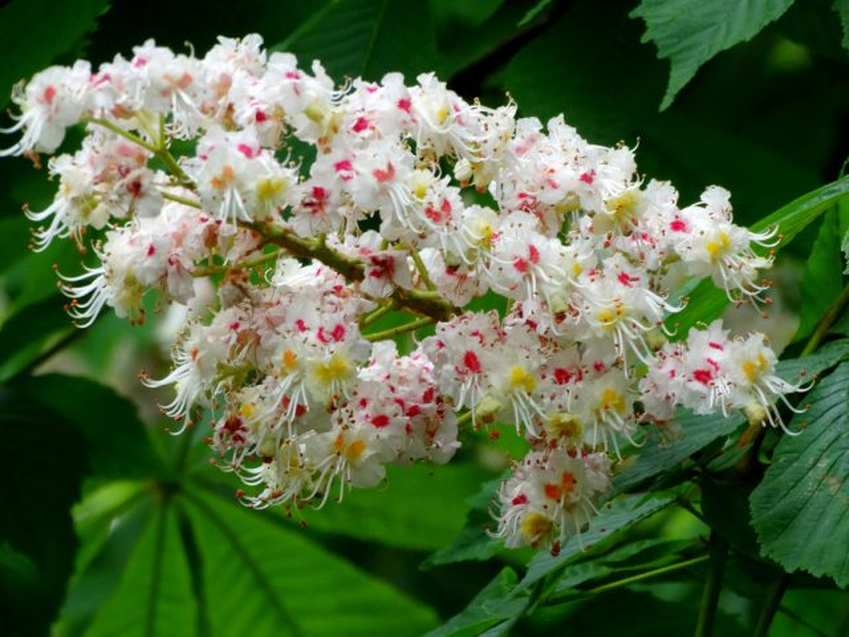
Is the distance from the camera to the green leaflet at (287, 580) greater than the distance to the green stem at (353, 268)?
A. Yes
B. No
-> A. Yes
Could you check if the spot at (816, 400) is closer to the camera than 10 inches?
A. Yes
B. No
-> B. No
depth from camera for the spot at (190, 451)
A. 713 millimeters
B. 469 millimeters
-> A. 713 millimeters
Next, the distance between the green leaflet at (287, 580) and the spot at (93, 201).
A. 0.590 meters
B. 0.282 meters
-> B. 0.282 meters
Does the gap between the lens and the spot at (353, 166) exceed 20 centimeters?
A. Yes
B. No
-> A. Yes
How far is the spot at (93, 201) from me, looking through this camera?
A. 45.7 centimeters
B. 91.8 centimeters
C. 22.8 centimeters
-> A. 45.7 centimeters
